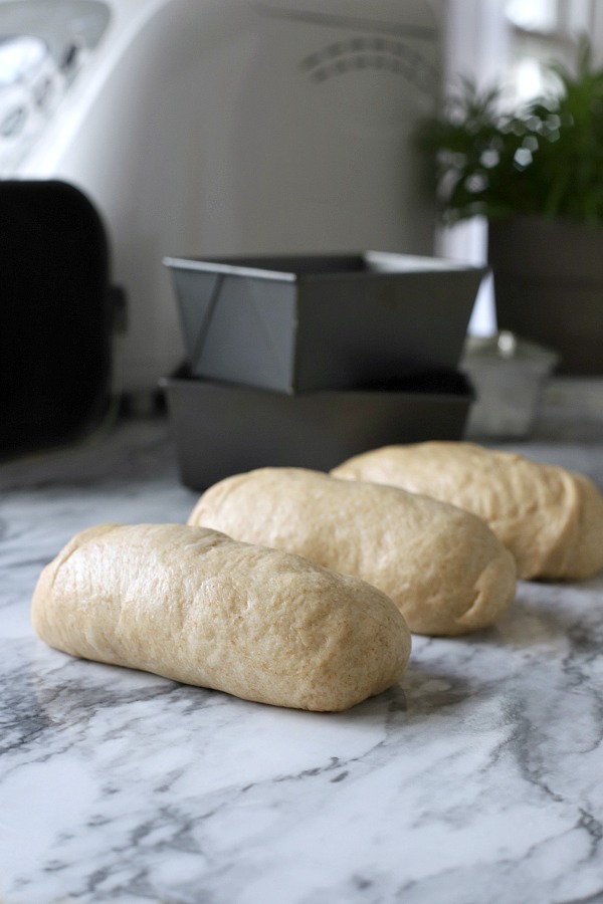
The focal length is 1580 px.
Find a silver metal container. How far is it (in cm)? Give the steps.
Position in the image: (505, 384)
Edges: (497, 436), (512, 332)
Size in the image = sqrt((512 - 497)^2 + (436 - 332)^2) = 105 px
True size ≈ 8.1 cm
Depth = focal length * true size / size in the image = 1580 * 8.1 / 105 = 121.9 cm
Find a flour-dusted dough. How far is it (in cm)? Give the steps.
Position in the image: (219, 615)
Edges: (41, 579), (406, 654)
Size in the image = sqrt((406 - 41)^2 + (654 - 579)^2) = 373 px
True size ≈ 18.1 cm
Depth = focal length * true size / size in the image = 1580 * 18.1 / 373 = 76.7 cm
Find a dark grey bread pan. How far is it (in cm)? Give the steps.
Position in the image: (321, 317)
Edges: (182, 320), (468, 314)
Size in the image = sqrt((468 - 182)^2 + (320 - 314)^2) = 286 px
True size ≈ 18.7 cm
Depth = focal length * true size / size in the image = 1580 * 18.7 / 286 = 103.3 cm
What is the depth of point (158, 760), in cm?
72.5
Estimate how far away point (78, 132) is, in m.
1.181
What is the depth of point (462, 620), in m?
0.831
